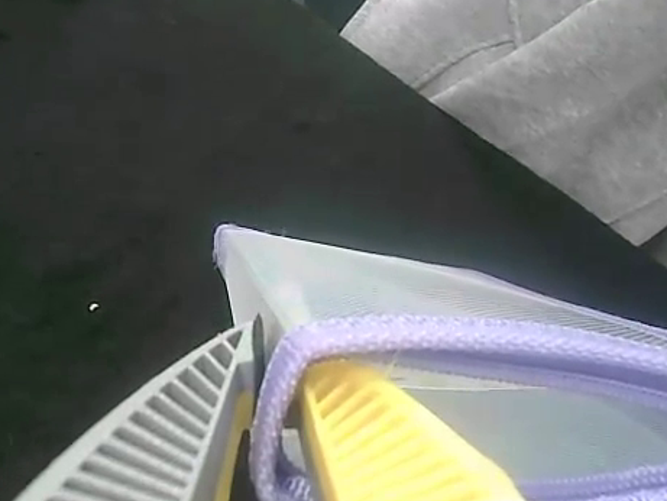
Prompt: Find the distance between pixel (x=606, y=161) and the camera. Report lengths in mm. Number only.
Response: 431

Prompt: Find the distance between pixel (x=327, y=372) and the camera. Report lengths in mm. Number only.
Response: 119

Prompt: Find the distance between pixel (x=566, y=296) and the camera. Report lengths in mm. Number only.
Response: 375

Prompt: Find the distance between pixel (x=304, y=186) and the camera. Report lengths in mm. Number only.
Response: 352

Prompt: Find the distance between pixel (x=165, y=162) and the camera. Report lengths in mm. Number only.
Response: 329

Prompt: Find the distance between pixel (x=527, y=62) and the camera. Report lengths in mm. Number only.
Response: 386

